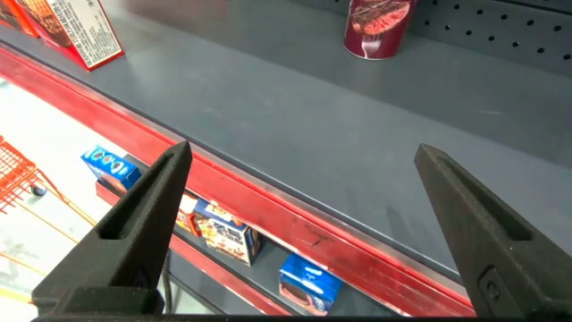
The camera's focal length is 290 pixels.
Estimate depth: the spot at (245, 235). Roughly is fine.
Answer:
Roughly 48 cm.
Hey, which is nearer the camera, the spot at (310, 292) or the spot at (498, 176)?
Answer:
The spot at (498, 176), by the look of it.
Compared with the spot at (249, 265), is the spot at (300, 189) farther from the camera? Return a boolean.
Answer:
false
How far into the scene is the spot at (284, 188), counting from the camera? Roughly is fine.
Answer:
Roughly 26 cm.
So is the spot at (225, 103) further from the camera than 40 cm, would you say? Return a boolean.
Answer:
false
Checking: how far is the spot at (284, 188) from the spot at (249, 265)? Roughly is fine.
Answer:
It comes to 35 cm.
